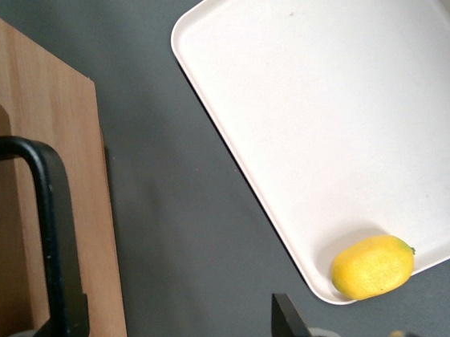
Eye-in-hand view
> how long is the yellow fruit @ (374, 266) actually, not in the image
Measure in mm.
Around 84 mm
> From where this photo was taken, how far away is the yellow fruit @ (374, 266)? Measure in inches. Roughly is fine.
Around 12 in
